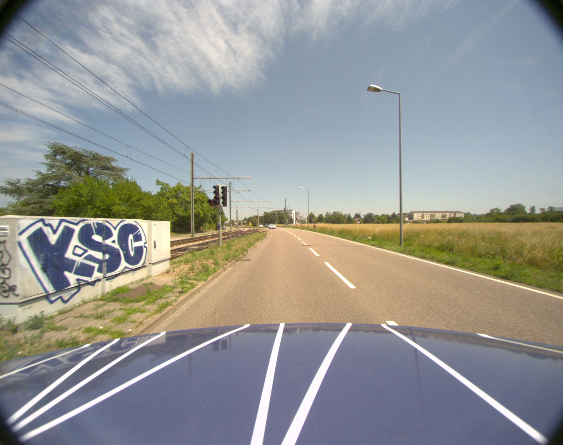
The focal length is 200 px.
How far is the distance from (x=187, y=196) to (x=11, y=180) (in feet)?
72.3

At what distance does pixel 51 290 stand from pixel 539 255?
10917mm

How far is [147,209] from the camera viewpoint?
2422 cm

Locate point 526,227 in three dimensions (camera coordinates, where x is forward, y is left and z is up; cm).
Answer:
(998, -1231, -13)

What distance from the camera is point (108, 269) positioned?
12.4 ft

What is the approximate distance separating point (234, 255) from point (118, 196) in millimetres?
21364

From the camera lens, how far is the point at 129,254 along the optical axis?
430 centimetres

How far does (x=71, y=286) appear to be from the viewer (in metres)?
3.12

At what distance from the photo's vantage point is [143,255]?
4.73m

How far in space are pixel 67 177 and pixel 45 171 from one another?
3438 millimetres

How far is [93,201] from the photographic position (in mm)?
19556

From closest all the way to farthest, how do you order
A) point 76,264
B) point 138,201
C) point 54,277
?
point 54,277, point 76,264, point 138,201

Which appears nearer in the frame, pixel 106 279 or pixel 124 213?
pixel 106 279

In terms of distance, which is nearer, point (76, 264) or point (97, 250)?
point (76, 264)

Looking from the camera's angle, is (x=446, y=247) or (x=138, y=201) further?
(x=138, y=201)

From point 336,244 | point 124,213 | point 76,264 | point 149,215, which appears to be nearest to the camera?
point 76,264

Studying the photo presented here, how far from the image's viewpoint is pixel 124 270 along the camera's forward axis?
4165 mm

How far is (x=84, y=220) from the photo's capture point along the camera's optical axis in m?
18.6

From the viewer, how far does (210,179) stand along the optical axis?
25.2m

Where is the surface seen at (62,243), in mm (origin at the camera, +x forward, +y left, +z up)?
(2997, 3334, -290)

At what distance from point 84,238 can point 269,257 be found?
711cm

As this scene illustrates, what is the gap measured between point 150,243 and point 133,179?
2468 centimetres

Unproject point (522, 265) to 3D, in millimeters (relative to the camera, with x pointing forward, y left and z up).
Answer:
(5864, -7113, -1200)
